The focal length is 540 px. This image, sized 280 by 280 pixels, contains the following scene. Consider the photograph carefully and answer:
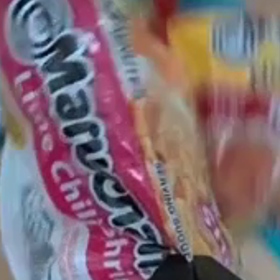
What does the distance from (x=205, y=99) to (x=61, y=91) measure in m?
0.131

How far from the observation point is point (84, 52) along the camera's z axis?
0.127m

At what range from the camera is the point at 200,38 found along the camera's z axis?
254 millimetres

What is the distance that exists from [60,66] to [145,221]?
0.139ft

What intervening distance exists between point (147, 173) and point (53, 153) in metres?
0.023

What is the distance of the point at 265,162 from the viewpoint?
23.7 centimetres

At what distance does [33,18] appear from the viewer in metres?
0.134

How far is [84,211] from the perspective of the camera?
118mm

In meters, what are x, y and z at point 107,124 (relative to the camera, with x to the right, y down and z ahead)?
(-0.007, -0.003, 0.120)

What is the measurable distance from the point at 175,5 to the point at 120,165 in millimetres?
166

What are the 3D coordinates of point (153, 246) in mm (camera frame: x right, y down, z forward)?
(3, 22, 112)

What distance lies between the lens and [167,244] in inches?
4.38

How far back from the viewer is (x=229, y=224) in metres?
0.242

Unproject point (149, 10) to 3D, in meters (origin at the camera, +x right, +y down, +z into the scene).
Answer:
(0.005, -0.065, 0.278)

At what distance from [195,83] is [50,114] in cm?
13.4

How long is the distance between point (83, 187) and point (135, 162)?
1.3 cm

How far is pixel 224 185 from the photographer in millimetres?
239

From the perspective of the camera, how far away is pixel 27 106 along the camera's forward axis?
0.129 metres
